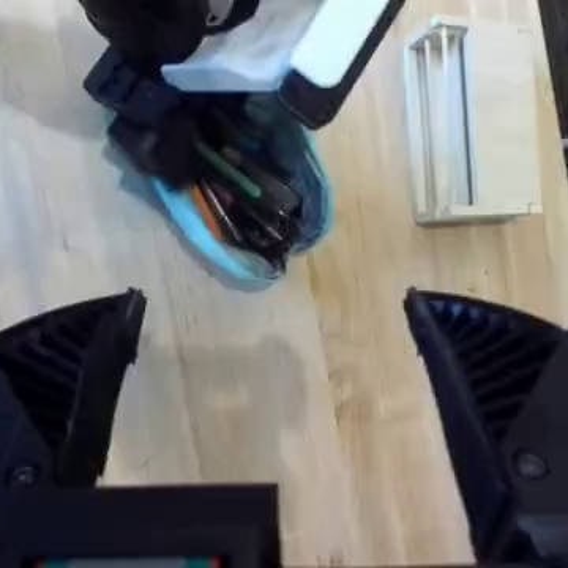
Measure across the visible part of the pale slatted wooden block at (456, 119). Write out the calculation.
Actual size ≈ 12.2 cm
Endpoints: (404, 121), (535, 118)
Size in the image = √((535 - 404)² + (121 - 118)²) = 131 px
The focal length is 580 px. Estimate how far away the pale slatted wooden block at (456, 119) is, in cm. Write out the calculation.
Depth = focal length × actual size / size in the image = 580 × 12.2 / 131 = 54.0 cm
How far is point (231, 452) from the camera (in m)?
0.53
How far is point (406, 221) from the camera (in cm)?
58.5
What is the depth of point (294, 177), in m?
0.50
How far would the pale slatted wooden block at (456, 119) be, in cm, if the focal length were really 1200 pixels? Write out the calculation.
Depth = focal length × actual size / size in the image = 1200 × 12.2 / 131 = 111.8 cm
